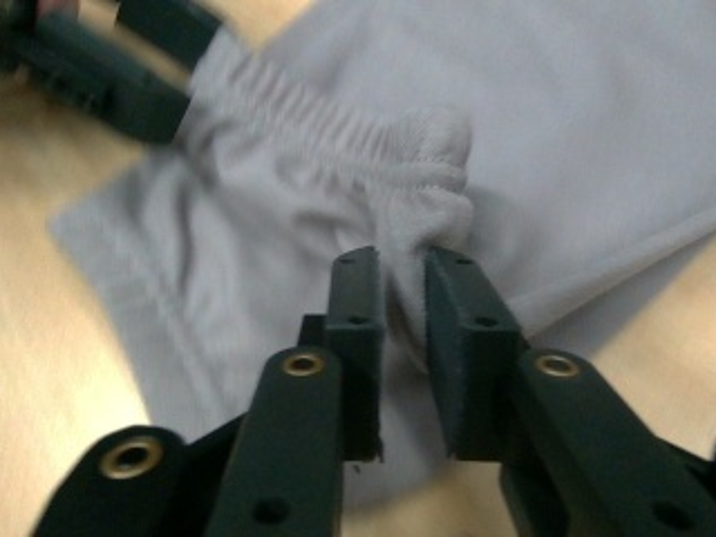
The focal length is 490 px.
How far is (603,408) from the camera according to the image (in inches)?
2.46

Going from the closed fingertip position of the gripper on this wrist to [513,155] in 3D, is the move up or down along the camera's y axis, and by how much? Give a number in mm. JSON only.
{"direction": "up", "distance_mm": 49}

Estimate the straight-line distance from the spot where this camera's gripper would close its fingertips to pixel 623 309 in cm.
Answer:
6.5

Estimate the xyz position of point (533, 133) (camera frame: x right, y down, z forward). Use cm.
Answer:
(6.6, -5.1, 18.4)

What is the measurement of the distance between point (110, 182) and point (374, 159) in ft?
0.361

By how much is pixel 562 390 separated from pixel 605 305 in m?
0.077

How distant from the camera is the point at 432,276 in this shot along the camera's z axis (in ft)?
0.337

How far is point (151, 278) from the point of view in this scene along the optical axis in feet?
0.566

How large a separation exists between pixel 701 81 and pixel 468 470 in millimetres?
174

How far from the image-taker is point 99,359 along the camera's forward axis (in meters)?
0.157

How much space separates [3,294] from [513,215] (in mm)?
185

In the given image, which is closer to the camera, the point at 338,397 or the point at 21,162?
the point at 338,397

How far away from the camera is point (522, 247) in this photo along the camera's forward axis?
16.2 cm

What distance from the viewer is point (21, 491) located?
0.451ft

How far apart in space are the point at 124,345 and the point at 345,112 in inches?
4.58

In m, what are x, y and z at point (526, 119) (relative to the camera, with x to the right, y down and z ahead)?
(0.065, -0.058, 0.188)

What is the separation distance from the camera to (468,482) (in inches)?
4.22

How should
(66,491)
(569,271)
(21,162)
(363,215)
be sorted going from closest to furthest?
1. (66,491)
2. (569,271)
3. (363,215)
4. (21,162)

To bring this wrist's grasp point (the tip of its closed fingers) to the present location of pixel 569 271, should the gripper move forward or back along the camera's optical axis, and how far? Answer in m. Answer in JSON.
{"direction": "forward", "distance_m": 0.038}

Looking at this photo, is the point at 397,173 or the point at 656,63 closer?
the point at 397,173

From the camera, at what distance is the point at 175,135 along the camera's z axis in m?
0.207

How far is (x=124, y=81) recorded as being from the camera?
0.598 ft

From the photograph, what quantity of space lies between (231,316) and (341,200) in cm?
5.7

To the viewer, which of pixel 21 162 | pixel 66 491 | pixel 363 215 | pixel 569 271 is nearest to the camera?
pixel 66 491

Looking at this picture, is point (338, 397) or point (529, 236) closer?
point (338, 397)

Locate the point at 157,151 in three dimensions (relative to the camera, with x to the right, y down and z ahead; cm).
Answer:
(-8.5, -5.0, 20.6)

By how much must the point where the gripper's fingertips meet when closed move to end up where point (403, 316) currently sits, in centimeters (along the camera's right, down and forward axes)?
(0.4, 0.5, 0.7)
